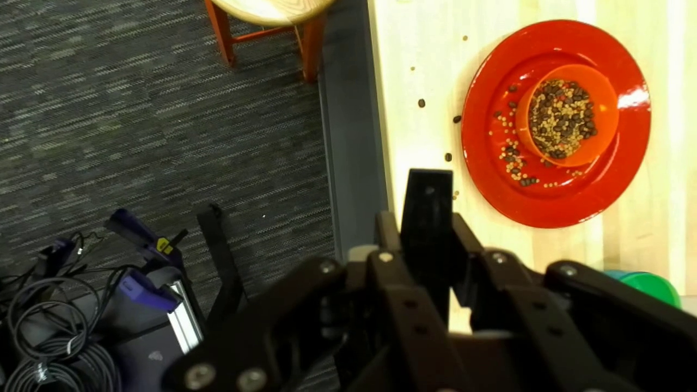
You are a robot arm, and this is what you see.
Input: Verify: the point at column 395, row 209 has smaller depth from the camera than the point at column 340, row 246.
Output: Yep.
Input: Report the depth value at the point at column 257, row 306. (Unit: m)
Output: 0.10 m.
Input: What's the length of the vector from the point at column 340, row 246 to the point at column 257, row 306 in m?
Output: 1.44 m.
